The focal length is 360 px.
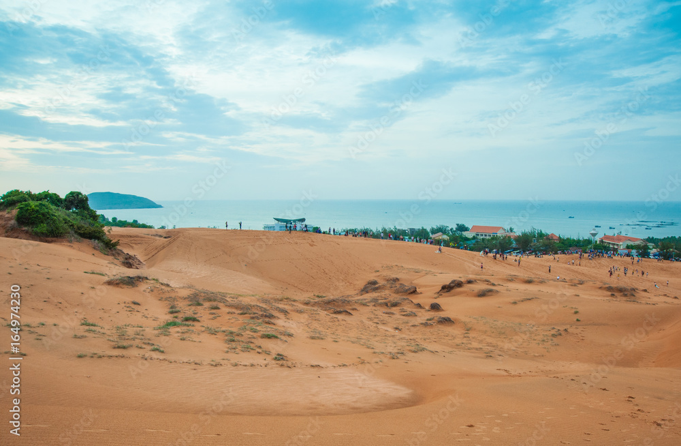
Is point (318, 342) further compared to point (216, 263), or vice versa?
point (216, 263)

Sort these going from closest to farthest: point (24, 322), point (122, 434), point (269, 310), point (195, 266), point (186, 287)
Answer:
1. point (122, 434)
2. point (24, 322)
3. point (269, 310)
4. point (186, 287)
5. point (195, 266)

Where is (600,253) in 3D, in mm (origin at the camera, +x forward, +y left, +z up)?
(44844, -32373, -3766)

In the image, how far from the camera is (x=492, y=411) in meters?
6.70

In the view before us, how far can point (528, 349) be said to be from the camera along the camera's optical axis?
532 inches

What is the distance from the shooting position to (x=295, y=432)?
5.34m

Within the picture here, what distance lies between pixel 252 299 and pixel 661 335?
16939 millimetres

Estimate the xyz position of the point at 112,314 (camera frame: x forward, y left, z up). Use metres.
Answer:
(10.48, 6.64, -2.66)

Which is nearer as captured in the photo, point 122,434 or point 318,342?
point 122,434

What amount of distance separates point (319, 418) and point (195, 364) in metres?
3.37

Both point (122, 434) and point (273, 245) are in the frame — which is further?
point (273, 245)

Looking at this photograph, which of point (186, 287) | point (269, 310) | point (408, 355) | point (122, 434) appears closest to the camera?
point (122, 434)

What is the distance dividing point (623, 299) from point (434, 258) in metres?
15.6

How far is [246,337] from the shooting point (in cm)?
1051

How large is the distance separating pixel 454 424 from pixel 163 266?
79.8 feet

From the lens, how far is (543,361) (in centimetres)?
1204

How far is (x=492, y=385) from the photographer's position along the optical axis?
27.3 ft

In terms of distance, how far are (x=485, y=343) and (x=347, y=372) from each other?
25.2 ft

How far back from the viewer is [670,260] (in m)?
46.7

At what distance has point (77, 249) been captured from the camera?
19.3m

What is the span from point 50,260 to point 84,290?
4.81 m

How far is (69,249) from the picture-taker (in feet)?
58.6

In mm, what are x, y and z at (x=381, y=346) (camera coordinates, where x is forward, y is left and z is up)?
(11992, -1347, -4108)
